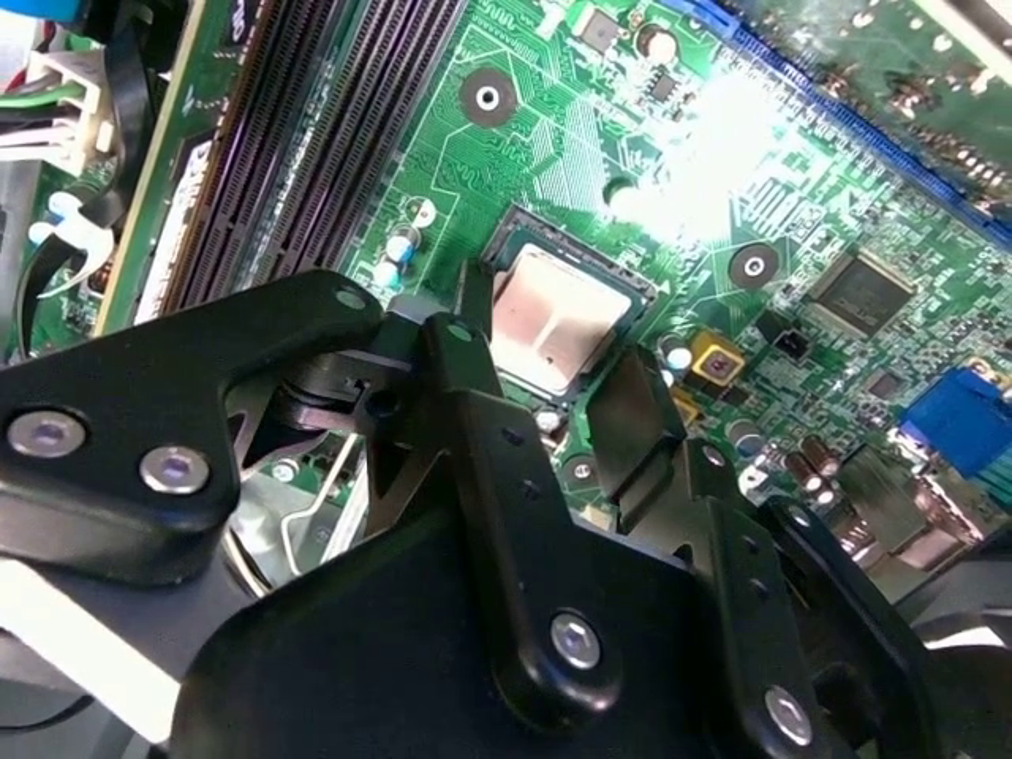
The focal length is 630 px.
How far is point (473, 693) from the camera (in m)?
0.061
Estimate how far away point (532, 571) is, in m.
0.069
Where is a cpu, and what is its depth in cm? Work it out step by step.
Position in the image: (554, 317)
Edges: (510, 377), (578, 268)
Size in the image = sqrt((578 - 510)**2 + (377 - 268)**2) = 128 px
Real size ~ 3.3 cm
Depth = focal length * real size / size in the image = 630 * 3.3 / 128 = 16.2 cm
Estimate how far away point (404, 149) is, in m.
0.137
